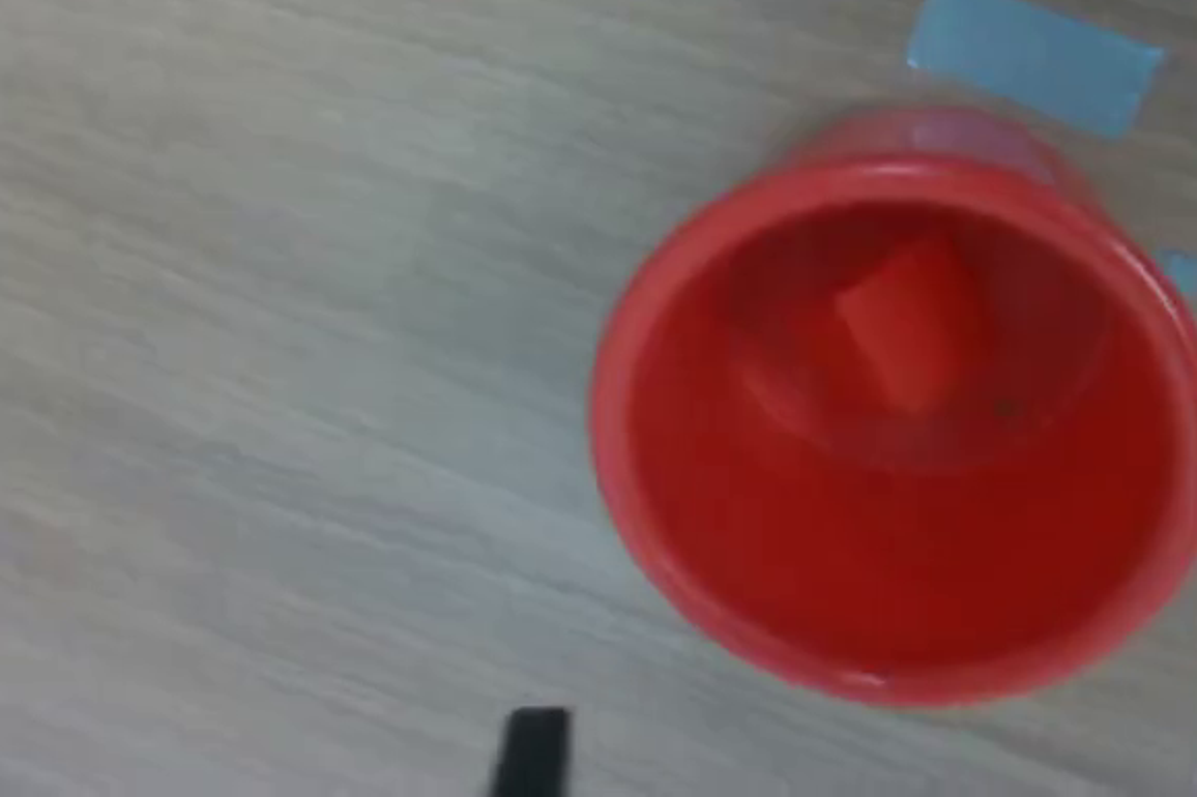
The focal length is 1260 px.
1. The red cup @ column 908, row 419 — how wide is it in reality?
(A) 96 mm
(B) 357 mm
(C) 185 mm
(A) 96 mm
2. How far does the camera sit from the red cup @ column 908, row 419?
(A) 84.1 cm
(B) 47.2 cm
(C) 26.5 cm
(C) 26.5 cm
